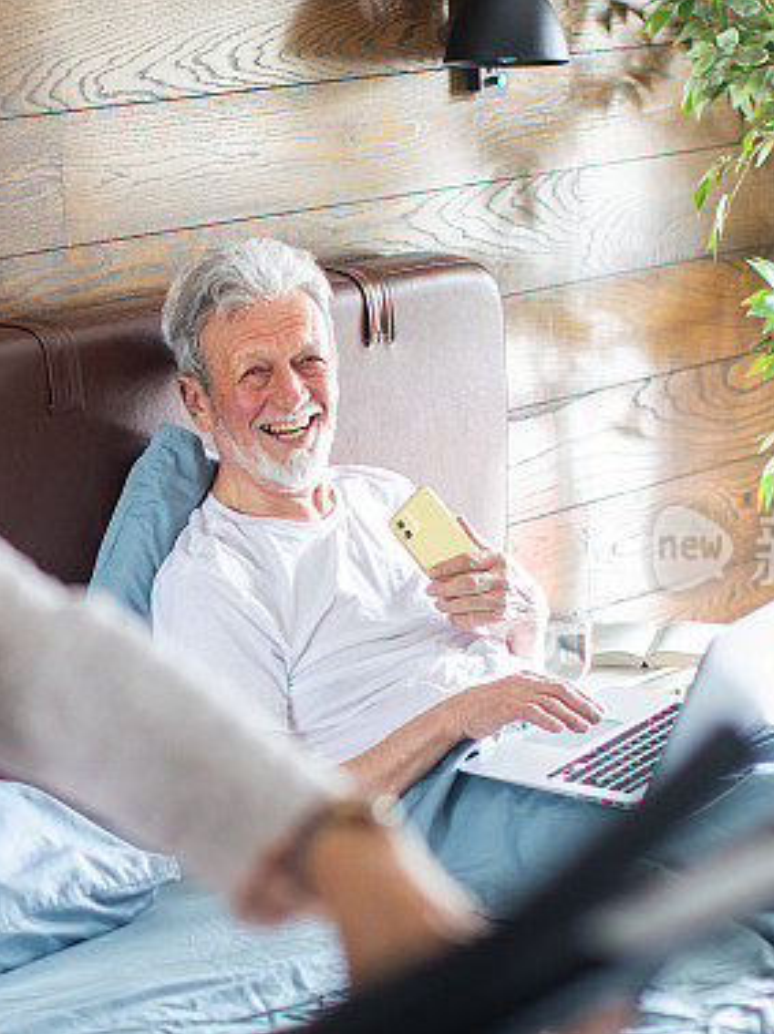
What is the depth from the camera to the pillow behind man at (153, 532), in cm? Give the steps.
Edges: (192, 430), (112, 601)
True span across the view ≈ 23.2 cm
Apparent span = √((192 - 112)² + (601 - 430)²) = 189 px
Focal length ≈ 1930 px
Distance from the camera = focal length × true span / apparent span = 1930 × 23.2 / 189 = 236.9 cm
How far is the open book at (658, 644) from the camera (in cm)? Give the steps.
Edges: (591, 633), (722, 631)
True span across the view ≈ 19.9 cm
Apparent span = √((722 - 591)² + (633 - 631)²) = 131 px
Distance from the camera = focal length × true span / apparent span = 1930 × 19.9 / 131 = 293.2 cm
